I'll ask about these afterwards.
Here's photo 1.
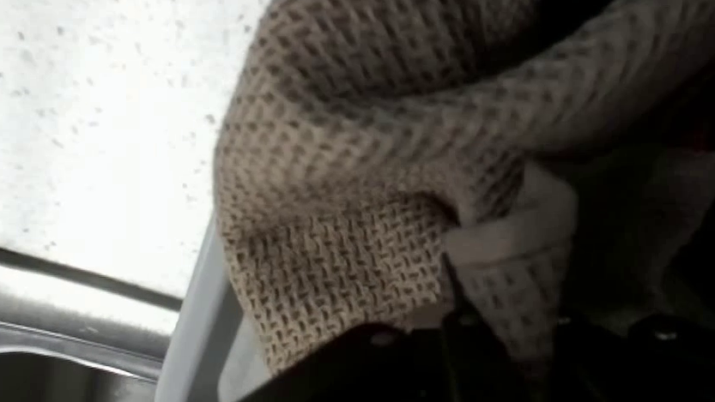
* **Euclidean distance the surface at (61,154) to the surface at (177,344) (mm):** 74
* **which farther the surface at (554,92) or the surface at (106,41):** surface at (106,41)
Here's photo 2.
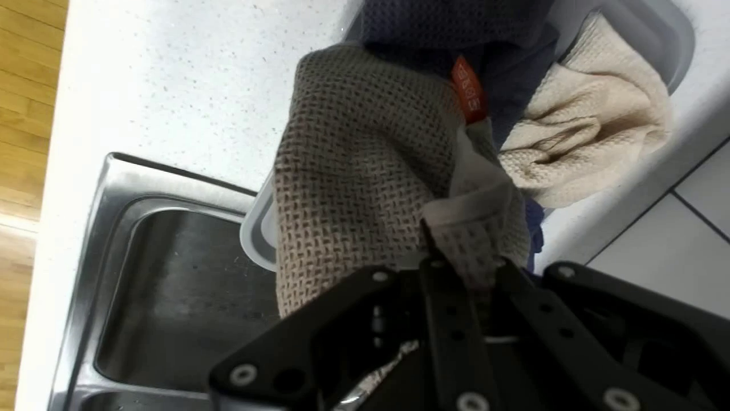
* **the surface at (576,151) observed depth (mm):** 386
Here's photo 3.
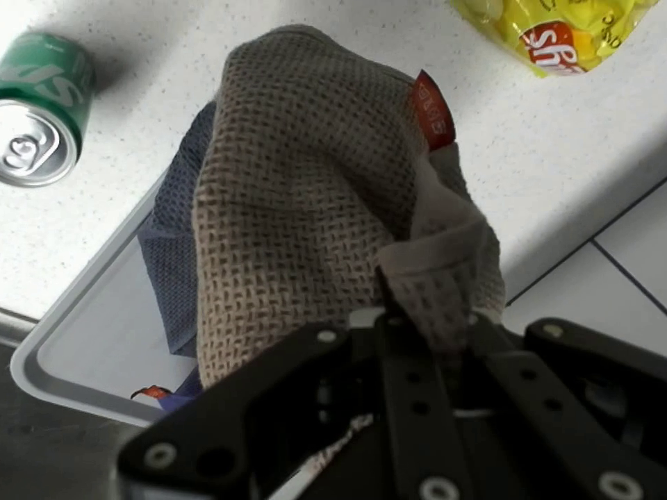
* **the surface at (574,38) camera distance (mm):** 352
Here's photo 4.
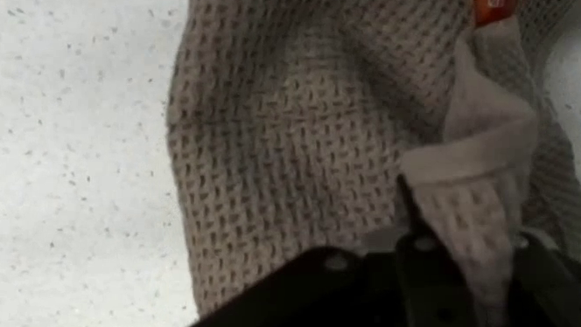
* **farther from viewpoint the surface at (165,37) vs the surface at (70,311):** surface at (70,311)
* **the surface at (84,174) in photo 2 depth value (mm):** 383
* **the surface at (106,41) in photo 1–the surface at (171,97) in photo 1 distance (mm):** 23
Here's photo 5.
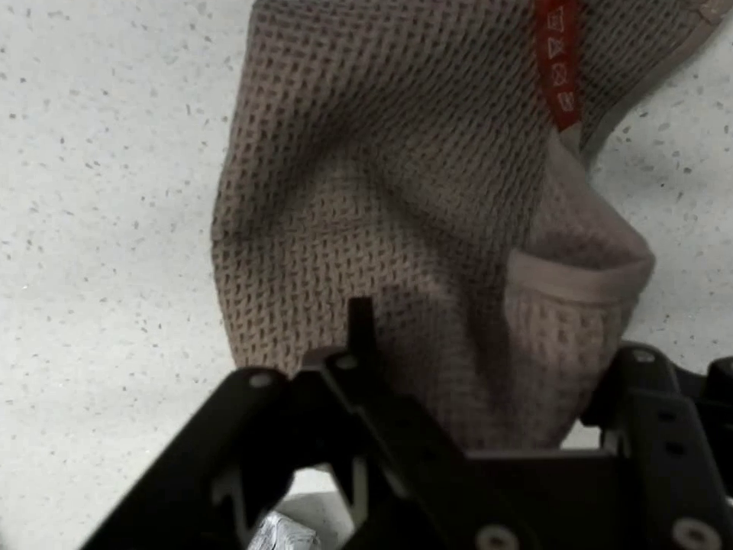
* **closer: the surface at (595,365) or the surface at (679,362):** surface at (595,365)
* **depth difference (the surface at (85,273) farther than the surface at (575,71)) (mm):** 69
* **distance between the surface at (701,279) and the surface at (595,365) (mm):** 157
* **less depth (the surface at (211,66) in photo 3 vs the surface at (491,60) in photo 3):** surface at (211,66) in photo 3
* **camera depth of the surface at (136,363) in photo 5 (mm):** 281
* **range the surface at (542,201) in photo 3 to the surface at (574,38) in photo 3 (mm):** 222
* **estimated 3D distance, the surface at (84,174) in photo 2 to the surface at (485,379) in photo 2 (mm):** 422
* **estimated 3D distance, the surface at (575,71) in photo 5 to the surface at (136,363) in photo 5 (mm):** 238
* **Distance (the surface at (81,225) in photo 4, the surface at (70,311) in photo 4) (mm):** 59
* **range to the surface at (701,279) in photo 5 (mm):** 251
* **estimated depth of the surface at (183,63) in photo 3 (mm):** 362
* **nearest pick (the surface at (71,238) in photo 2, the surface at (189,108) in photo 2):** surface at (189,108) in photo 2
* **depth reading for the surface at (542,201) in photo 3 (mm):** 545
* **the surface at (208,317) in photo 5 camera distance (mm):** 267
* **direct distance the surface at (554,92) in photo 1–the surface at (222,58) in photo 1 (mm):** 102
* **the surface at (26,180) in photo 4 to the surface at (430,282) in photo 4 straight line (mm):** 249
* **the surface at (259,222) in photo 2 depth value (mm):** 431
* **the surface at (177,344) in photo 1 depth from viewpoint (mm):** 216
